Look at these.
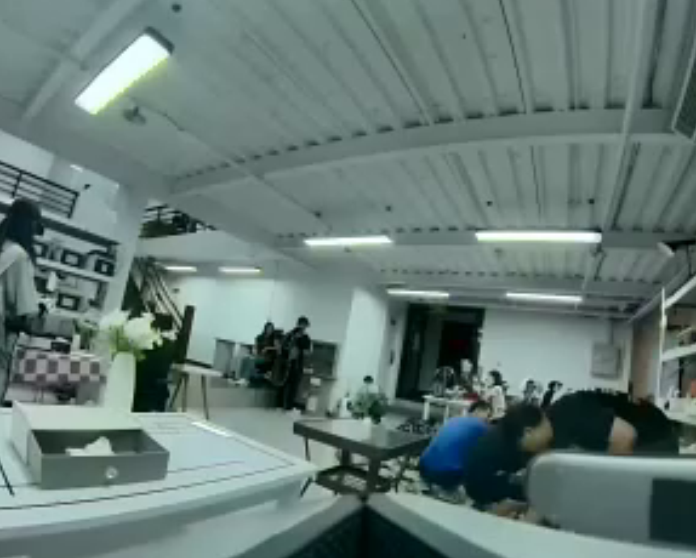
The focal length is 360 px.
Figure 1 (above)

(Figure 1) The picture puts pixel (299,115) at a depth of 277 cm.
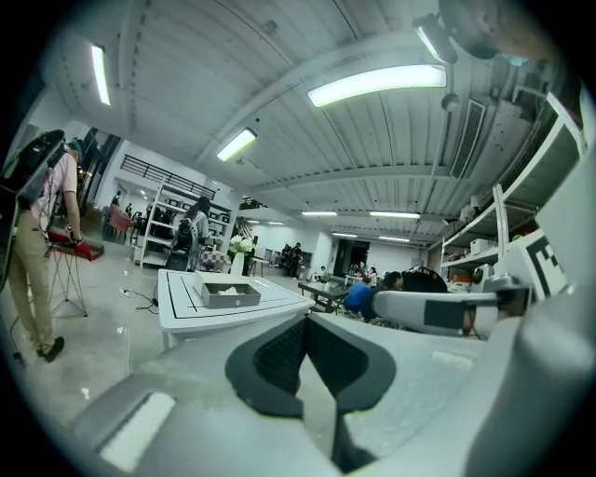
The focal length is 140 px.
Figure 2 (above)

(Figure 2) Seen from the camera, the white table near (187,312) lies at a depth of 36 cm.
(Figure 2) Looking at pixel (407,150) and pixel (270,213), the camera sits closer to pixel (407,150).
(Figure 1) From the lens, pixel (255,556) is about 6 cm away.
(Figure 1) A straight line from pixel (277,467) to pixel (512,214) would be 367 cm long.
